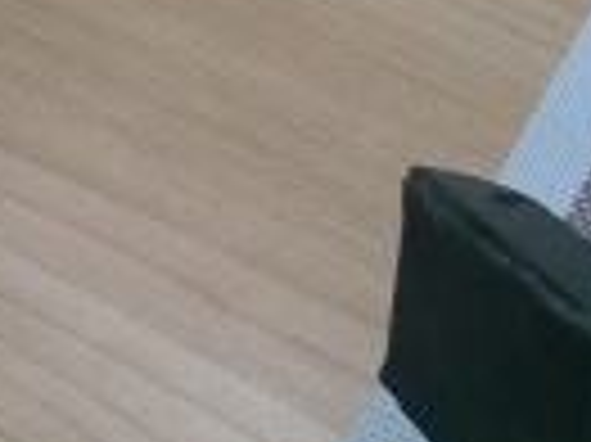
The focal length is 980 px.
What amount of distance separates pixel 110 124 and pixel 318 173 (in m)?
0.047

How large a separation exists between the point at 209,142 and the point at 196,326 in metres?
0.043

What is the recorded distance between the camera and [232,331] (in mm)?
189

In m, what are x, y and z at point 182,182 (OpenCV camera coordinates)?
(-0.024, -0.008, 0.208)

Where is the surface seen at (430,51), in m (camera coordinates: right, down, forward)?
(0.028, -0.037, 0.224)

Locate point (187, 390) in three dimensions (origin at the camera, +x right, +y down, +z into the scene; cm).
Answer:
(-2.0, 3.1, 18.3)

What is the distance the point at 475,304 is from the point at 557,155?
4.91 inches

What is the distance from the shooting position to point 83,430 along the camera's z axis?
179 millimetres

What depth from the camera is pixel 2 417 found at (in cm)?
18.0

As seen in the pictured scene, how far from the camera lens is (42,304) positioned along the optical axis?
193 millimetres

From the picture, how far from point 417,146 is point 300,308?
0.044 m

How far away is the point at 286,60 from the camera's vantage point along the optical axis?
224 millimetres

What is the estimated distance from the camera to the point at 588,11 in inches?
8.98

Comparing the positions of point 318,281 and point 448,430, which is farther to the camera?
point 318,281

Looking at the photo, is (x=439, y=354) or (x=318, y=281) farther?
(x=318, y=281)

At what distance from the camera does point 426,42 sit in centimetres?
22.5

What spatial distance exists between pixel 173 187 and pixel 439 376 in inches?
4.66

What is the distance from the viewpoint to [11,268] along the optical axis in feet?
0.648

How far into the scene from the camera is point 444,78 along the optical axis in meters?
0.220

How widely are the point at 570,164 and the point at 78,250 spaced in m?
0.098
